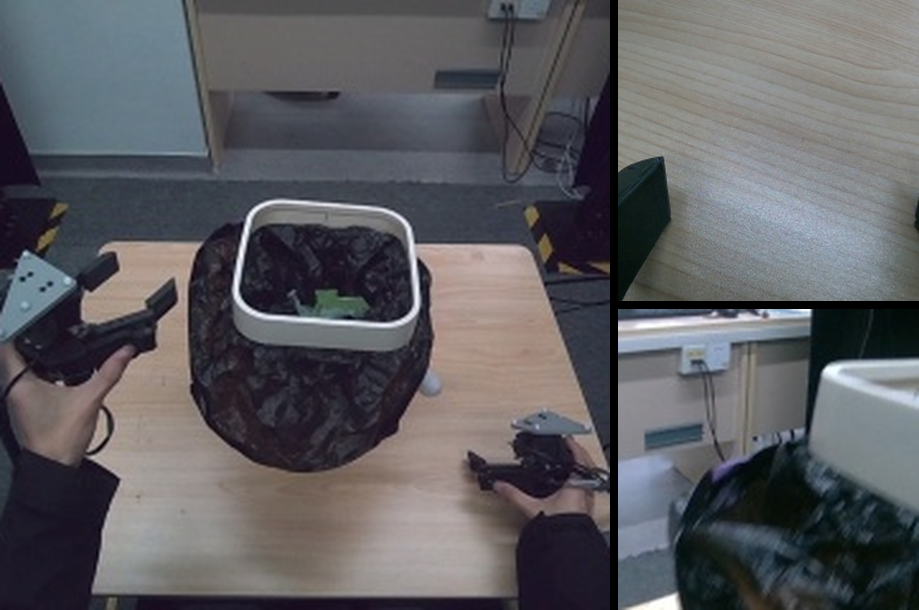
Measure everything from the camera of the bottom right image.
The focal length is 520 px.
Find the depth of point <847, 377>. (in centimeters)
Looks like 20.6 centimeters.

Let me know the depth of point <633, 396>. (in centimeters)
It's roughly 155.4 centimeters from the lens.

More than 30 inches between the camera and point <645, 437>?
yep

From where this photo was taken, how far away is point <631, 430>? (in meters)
Close to 1.590 meters.

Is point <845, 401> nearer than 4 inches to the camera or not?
nope

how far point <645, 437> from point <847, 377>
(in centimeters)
I'd say 148.6 centimeters.

